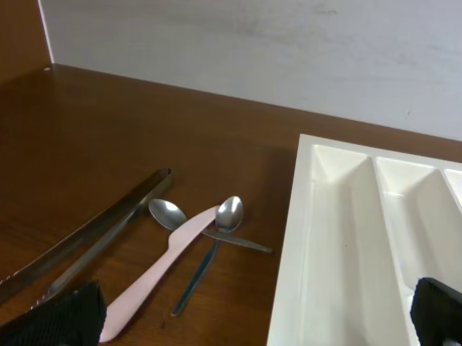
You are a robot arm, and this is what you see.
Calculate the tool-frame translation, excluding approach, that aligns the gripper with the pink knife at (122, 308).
Left: 10.6 cm; down: 12.5 cm.
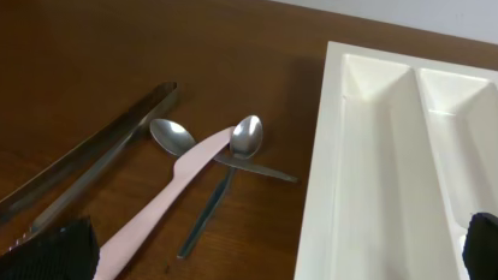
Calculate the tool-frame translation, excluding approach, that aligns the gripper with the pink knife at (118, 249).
Left: 10.6 cm; down: 12.5 cm.
